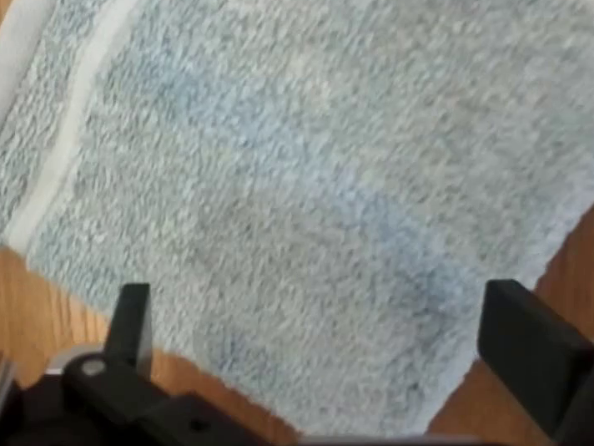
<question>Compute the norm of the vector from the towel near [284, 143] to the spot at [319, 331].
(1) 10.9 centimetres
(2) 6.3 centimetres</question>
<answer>(2)</answer>
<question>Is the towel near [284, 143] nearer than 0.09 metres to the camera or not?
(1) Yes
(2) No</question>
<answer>(2)</answer>
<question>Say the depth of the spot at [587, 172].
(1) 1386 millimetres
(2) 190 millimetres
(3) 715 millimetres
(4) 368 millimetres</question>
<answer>(2)</answer>
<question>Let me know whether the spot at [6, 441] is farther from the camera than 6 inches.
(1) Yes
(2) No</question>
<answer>(2)</answer>
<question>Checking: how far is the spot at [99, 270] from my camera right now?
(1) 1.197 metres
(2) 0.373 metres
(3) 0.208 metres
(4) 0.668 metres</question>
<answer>(3)</answer>
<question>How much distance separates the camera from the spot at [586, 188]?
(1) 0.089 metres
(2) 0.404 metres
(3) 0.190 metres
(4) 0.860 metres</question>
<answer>(3)</answer>
